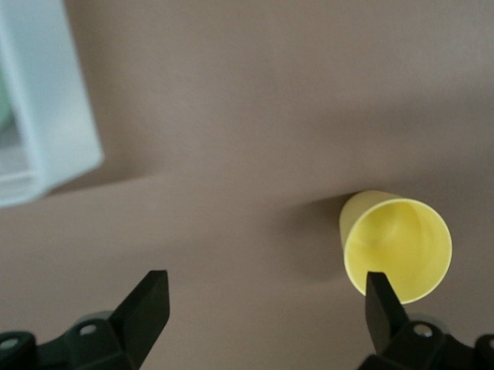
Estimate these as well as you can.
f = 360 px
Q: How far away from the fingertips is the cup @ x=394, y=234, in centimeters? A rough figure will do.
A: 19 centimetres.
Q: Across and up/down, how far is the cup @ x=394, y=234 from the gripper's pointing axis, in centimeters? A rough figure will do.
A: Right: 10 centimetres; down: 2 centimetres.
